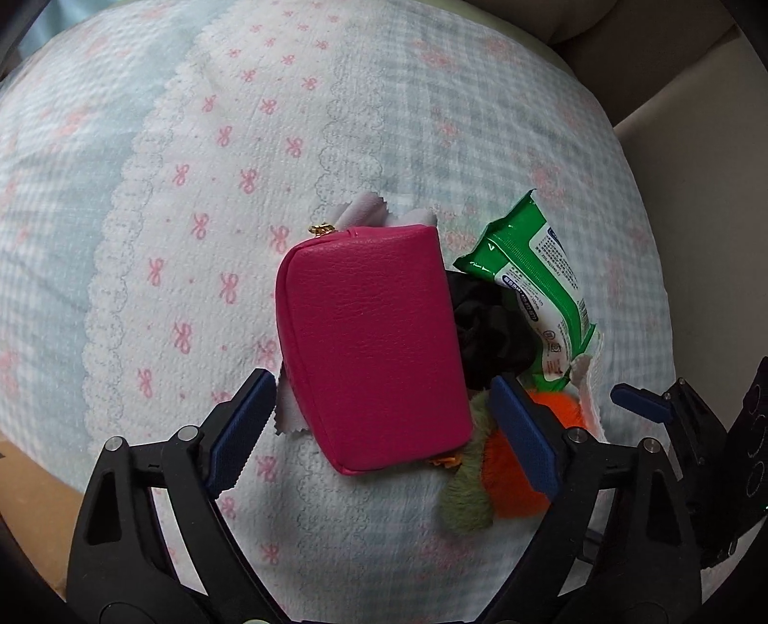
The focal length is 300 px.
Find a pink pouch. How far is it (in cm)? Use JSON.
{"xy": [369, 343], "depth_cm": 10.4}
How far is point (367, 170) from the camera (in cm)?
16.9
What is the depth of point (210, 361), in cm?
12.8
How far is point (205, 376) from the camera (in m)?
0.126
